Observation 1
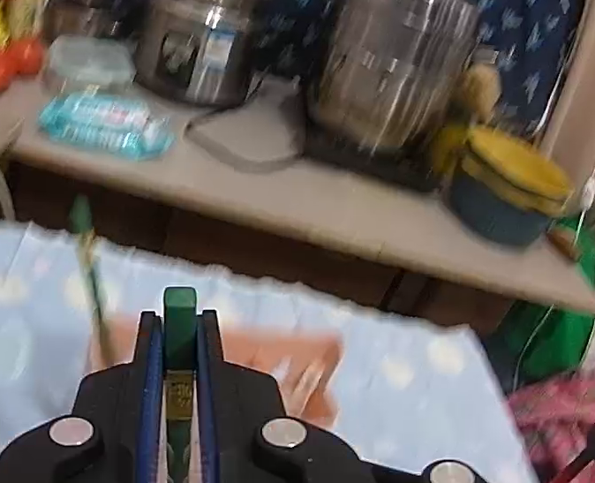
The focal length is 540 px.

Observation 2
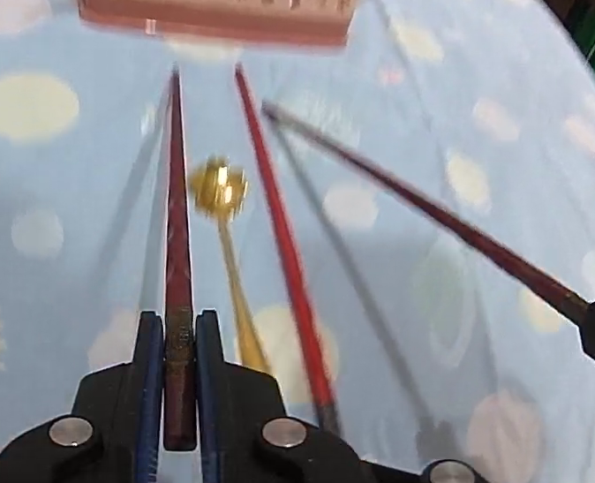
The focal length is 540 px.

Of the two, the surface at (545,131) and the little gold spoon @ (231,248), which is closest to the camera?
the little gold spoon @ (231,248)
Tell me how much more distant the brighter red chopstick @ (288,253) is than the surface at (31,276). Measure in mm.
47 mm
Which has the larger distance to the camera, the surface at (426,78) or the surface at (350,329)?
the surface at (426,78)
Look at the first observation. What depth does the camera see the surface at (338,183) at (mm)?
954 mm
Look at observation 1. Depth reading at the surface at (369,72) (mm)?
906 mm
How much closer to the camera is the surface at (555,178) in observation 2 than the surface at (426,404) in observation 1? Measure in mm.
240 mm
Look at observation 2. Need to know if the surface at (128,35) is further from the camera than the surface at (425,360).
yes
